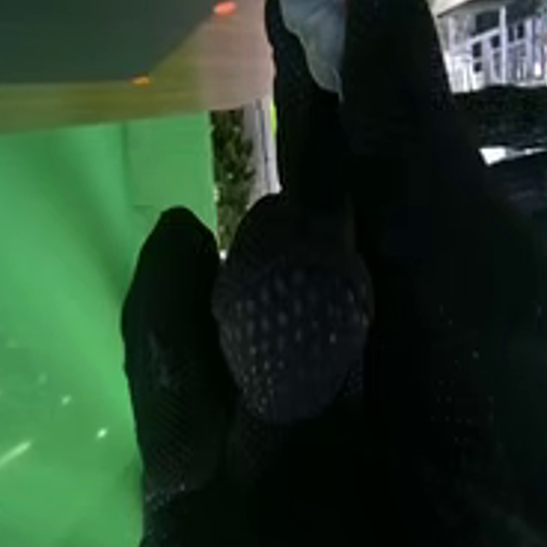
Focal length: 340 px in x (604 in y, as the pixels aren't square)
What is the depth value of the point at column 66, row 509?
88.9 cm or so.
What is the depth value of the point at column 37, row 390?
83.2 cm or so.
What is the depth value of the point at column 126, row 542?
99.6 cm or so.
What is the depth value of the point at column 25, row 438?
82.3 cm or so.
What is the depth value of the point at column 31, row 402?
82.5 cm or so.
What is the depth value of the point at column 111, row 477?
96.1 cm or so.
